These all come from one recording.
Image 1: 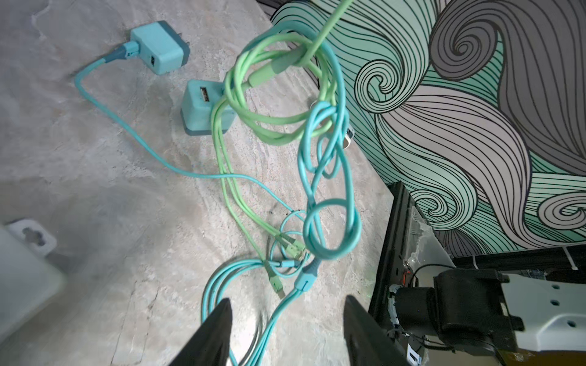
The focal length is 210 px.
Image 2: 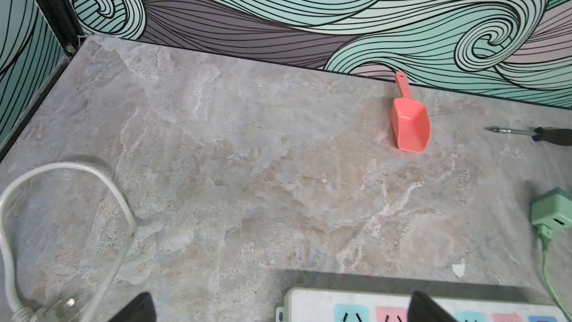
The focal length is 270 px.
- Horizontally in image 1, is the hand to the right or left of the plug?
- right
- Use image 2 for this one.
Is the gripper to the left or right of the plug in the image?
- left
